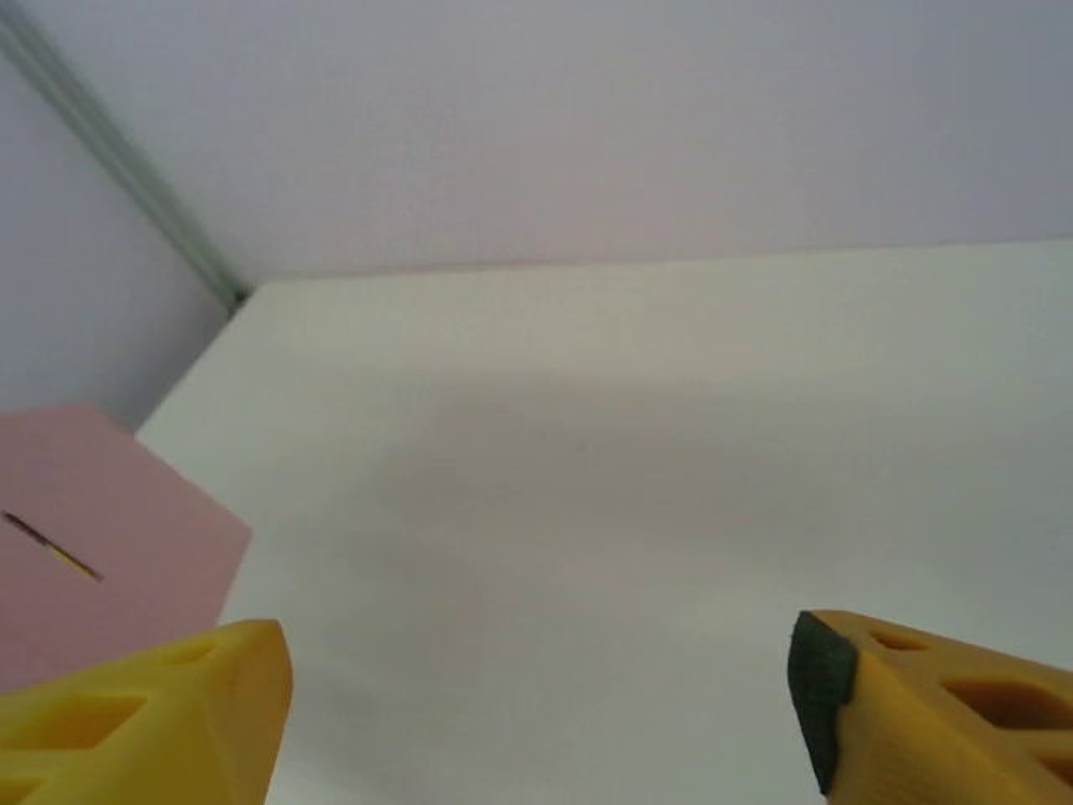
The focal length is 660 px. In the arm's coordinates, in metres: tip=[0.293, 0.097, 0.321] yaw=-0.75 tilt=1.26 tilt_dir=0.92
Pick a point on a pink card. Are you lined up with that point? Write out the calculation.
Pink card: pixel (121, 557)
Going straight down, the gripper lands: below the picture
Error right in the picture ≈ -0.210 m
Error up in the picture ≈ 0.105 m
Picture right, in the arm's axes = (cos(yaw), sin(yaw)) = (cos(-0.75), sin(-0.75)) = (0.732, -0.682)
Picture up, in the arm's axes = (-sin(yaw), cos(yaw)) = (0.682, 0.732)
Move = error right × picture right + error up × picture up = -0.210 × (0.732, -0.682) + 0.105 × (0.682, 0.732) = (-0.082, 0.220) m
Target = tip + move = (0.293, 0.097) + (-0.082, 0.220) = (0.211, 0.317) m
Distance to move = √((-0.082)² + 0.220²) = 0.235 m
Lined up (within 0.02 m)? 0.235 ≥ 0.02, so no
